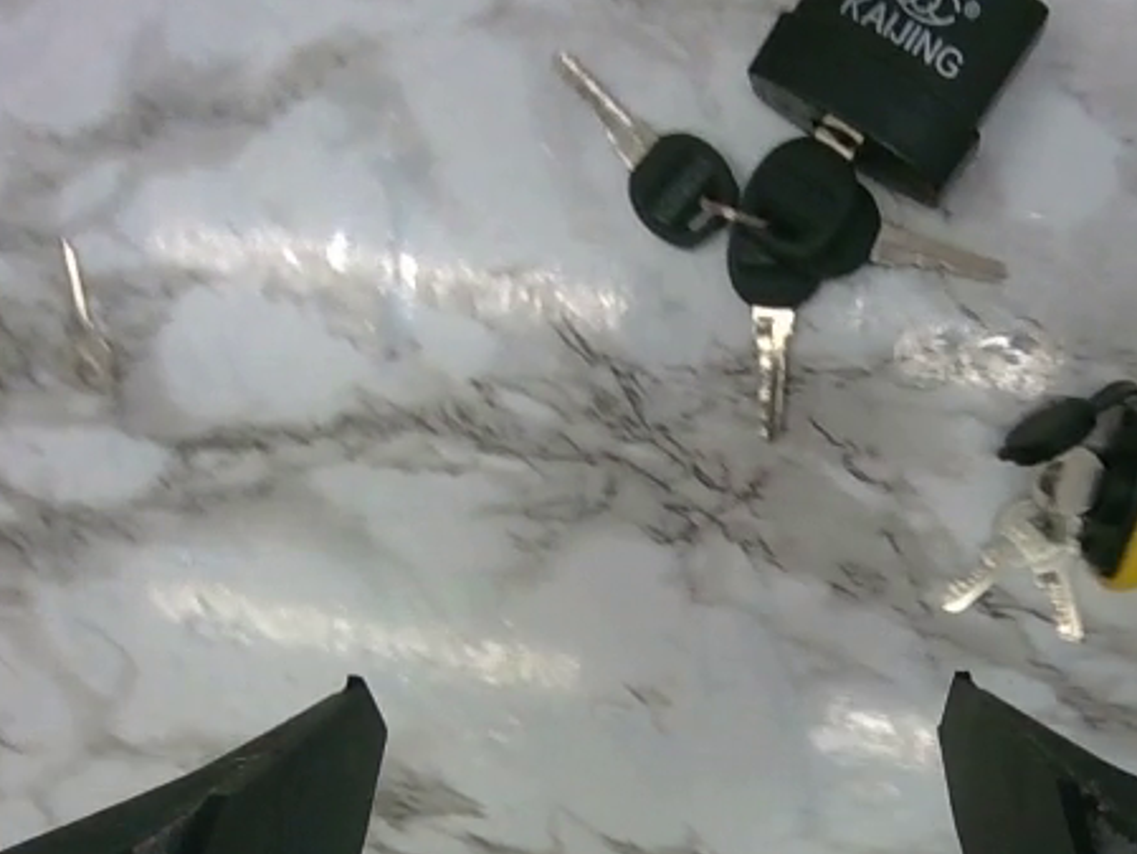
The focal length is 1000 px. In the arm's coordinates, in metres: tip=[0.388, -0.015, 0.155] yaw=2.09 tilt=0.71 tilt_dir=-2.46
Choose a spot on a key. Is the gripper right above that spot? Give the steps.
Key: pixel (682, 181)
Where the gripper would land: (743, 565)
Offset right in the picture ~ -0.015 m
Offset up in the picture ~ 0.104 m
Picture right, in the arm's axes = (cos(yaw), sin(yaw)) = (cos(2.09), sin(2.09)) = (-0.496, 0.868)
Picture up, in the arm's axes = (-sin(yaw), cos(yaw)) = (-0.868, -0.496)
Move = offset right * picture right + offset up * picture up = -0.015 * (-0.496, 0.868) + 0.104 * (-0.868, -0.496) = (-0.083, -0.065) m
New position = tip + move = (0.388, -0.015) + (-0.083, -0.065) = (0.305, -0.080) m
Distance to move = sqrt((-0.083)**2 + (-0.065)**2) = 0.105 m
Lined up (within 0.02 m)? 0.105 >= 0.02, so no
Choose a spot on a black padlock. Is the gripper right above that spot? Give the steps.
Black padlock: pixel (890, 54)
Where the gripper would land: (743, 565)
Offset right in the picture ~ 0.037 m
Offset up in the picture ~ 0.125 m
Picture right, in the arm's axes = (cos(yaw), sin(yaw)) = (cos(2.09), sin(2.09)) = (-0.496, 0.868)
Picture up, in the arm's axes = (-sin(yaw), cos(yaw)) = (-0.868, -0.496)
Move = offset right * picture right + offset up * picture up = 0.037 * (-0.496, 0.868) + 0.125 * (-0.868, -0.496) = (-0.127, -0.030) m
New position = tip + move = (0.388, -0.015) + (-0.127, -0.030) = (0.261, -0.045) m
Distance to move = sqrt((-0.127)**2 + (-0.030)**2) = 0.130 m
Lined up (within 0.02 m)? 0.130 >= 0.02, so no
